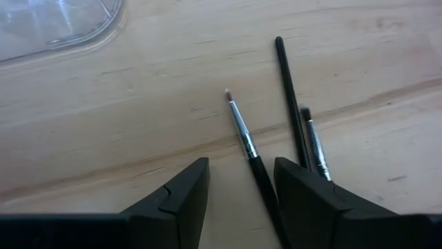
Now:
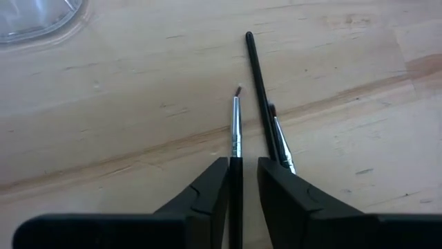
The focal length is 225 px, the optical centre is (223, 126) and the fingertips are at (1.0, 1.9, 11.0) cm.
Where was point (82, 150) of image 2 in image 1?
[117, 151]
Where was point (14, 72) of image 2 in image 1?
[56, 76]
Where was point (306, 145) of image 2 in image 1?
[337, 150]
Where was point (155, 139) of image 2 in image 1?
[185, 142]
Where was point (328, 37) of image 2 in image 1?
[359, 41]
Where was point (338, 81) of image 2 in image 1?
[369, 86]
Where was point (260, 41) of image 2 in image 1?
[289, 45]
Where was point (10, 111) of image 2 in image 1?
[51, 113]
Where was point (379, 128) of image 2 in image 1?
[412, 134]
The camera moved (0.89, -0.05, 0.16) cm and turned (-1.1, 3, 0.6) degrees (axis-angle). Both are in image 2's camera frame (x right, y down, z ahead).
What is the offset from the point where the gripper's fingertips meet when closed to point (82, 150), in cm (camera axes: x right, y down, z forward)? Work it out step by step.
Same point in image 1: (117, 151)
Lens distortion: small
Corrected for the turn = (117, 151) rotated by (1.1, -3, -0.6) degrees = (103, 148)
Parallax in x = 103 − 82 = 21 px
Pixels from centre = 103 − 223 = -120 px
Depth = (focal length × move right − pixels from centre × move ahead) ÷ parallax = (225 × 0.89 − (-120) × 0.16) ÷ 21 = (200.25 − (-19.2)) ÷ 21 = 219.45 ÷ 21 = 10.4 cm
Right of the camera = (x − centre x) × depth ÷ focal length = (82 − 223) × 10.4 ÷ 225 = -6.5 cm
Down from the camera = (y − centre y) × depth ÷ focal length = (150 − 126) × 10.4 ÷ 225 = 1.1 cm
Offset = (right, down, depth) − fingertips = (-6.5, 1.1, 10.4) − (1.0, 1.9, 11.0) = (-7.5, -0.8, -0.6) cm
If I closed now, would that point be between the fingertips? no
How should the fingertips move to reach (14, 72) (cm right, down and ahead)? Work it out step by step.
Same point in image 1: (56, 76)
Lens distortion: small
Corrected for the turn = (56, 76) rotated by (1.1, -3, -0.6) degrees = (36, 71)
Parallax in x = 36 − 14 = 22 px
Pixels from centre = 36 − 223 = -187 px
Depth = (focal length × move right − pixels from centre × move ahead) ÷ parallax = (225 × 0.89 − (-187) × 0.16) ÷ 22 = (200.25 − (-29.92)) ÷ 22 = 230.17 ÷ 22 = 10.5 cm
Right of the camera ≈ -9.9 cm
Down from the camera ≈ -2.6 cm
Offset = (right, down, depth) − fingertips = (-9.9, -2.6, 10.5) − (1.0, 1.9, 11.0) = (-10.9, -4.5, -0.5) cm
If I closed now, would that point be between the fingertips? no
